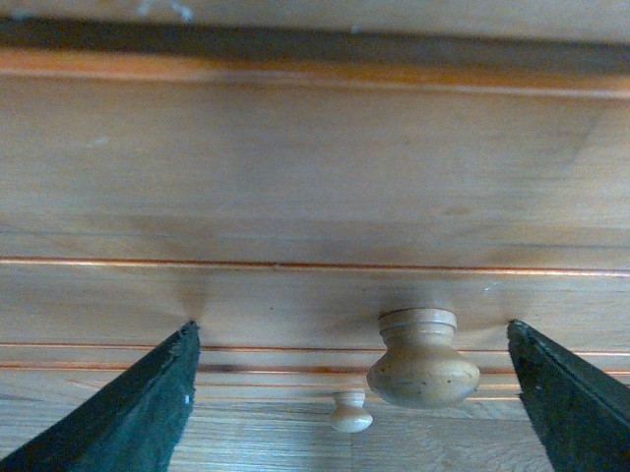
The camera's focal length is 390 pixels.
How far away from the fingertips is the round knob seen at (420,373)?
2.3 centimetres.
